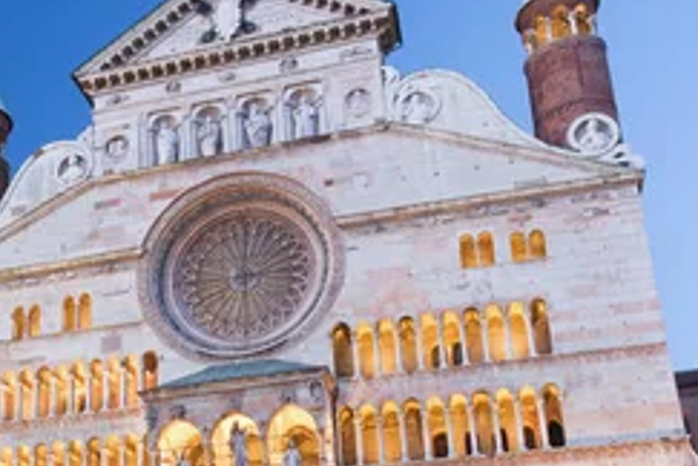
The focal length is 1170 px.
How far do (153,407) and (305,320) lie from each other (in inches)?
197

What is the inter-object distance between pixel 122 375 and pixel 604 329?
42.7ft

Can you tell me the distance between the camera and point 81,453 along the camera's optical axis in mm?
31845

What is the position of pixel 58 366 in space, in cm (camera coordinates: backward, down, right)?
(-3321, 386, -844)

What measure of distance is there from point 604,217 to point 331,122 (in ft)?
27.2

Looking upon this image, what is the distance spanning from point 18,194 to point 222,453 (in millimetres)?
12312

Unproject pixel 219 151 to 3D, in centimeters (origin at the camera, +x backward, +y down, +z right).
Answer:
(-3563, -249, -394)

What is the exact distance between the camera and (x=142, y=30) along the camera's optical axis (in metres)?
37.9

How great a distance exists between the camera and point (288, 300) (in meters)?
33.4

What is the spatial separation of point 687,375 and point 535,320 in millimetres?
15631

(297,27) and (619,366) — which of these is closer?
(619,366)

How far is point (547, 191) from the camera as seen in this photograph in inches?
1286

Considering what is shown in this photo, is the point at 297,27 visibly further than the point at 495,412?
Yes

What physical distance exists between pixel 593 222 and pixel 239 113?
11.0 meters

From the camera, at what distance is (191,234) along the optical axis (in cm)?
3462

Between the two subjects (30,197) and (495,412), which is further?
(30,197)

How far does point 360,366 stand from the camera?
104 feet

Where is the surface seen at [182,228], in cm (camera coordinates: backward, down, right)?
(-3466, -15, -495)

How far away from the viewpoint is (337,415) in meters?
31.0

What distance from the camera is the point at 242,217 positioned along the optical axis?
34.9 metres

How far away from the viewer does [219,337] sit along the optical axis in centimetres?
3313
